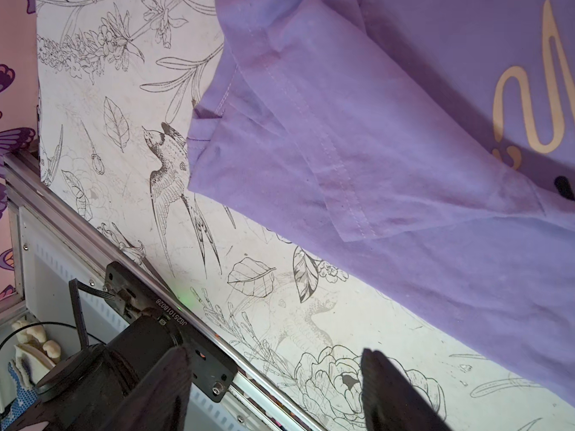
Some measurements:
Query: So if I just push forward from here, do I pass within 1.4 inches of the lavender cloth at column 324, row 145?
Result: No
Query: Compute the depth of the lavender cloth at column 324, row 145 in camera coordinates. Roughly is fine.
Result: Approximately 8 inches
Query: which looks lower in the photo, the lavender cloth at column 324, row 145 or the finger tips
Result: The finger tips
